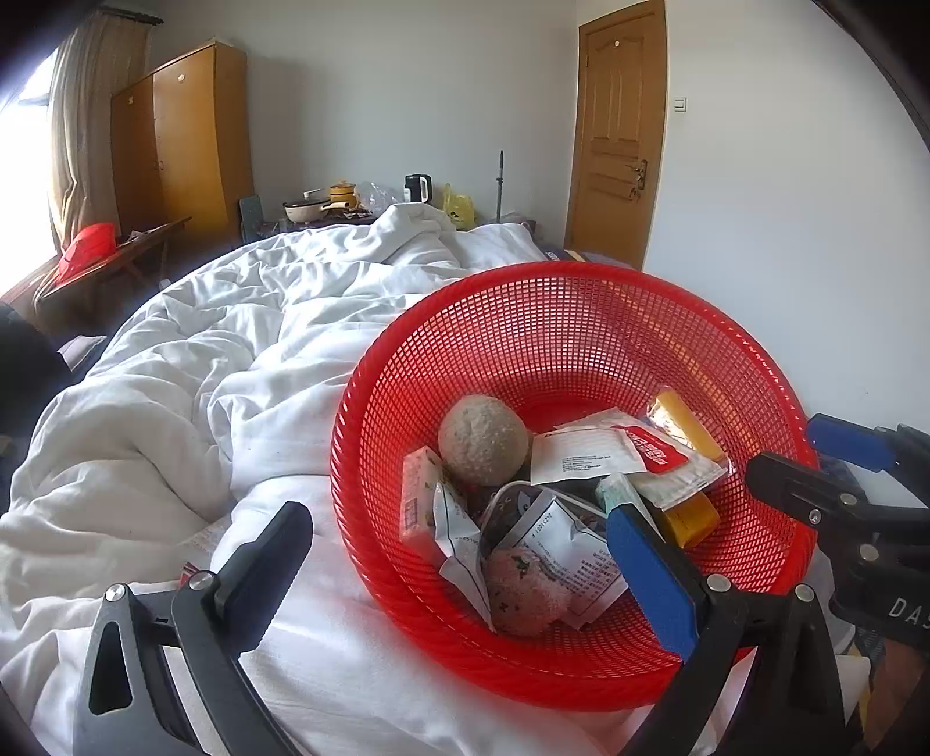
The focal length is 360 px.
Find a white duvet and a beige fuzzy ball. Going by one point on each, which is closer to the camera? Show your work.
White duvet: pixel (203, 372), depth ≈ 41.4 cm
Beige fuzzy ball: pixel (484, 440), depth ≈ 23.1 cm
Depths: 23.1 < 41.4
Closer to the camera: beige fuzzy ball
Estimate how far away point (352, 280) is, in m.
0.677
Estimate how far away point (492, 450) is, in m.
0.231
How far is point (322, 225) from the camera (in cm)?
171.5
